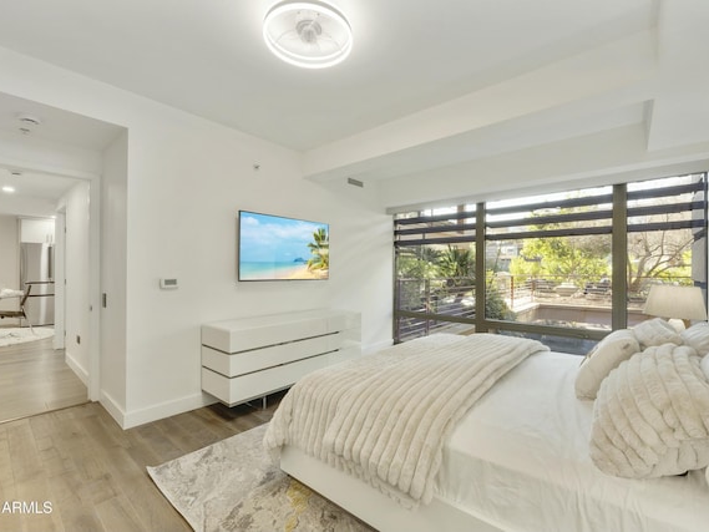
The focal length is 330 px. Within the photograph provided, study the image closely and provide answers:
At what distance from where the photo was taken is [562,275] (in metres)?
3.61

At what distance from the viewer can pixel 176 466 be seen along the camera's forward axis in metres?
2.09

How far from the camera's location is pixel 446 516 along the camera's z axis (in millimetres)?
1313

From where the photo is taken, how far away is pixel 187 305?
2.94 m

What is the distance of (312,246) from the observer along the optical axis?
12.8 feet

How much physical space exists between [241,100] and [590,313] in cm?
393

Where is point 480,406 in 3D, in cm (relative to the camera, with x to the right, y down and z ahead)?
(59, 66, 154)

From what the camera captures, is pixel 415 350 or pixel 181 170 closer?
pixel 415 350

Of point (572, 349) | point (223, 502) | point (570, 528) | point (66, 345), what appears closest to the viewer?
point (570, 528)

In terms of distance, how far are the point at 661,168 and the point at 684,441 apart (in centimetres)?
293

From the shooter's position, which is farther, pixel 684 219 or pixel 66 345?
pixel 66 345

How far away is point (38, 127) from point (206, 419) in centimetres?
263

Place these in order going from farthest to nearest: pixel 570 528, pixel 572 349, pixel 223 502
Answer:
pixel 572 349 → pixel 223 502 → pixel 570 528

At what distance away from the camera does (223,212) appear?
3.17 metres

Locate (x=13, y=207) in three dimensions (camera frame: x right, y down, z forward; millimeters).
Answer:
(-6037, -1037, 5993)

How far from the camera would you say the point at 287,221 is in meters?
3.64

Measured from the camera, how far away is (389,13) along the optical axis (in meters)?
1.79

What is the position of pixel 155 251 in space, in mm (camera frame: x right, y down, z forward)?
(-1637, -123, 2759)

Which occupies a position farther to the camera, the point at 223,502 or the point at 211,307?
the point at 211,307

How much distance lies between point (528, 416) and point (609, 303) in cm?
264

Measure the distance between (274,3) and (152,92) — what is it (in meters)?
1.46

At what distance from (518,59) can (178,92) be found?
2.49 meters

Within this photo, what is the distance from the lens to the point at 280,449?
1901 millimetres
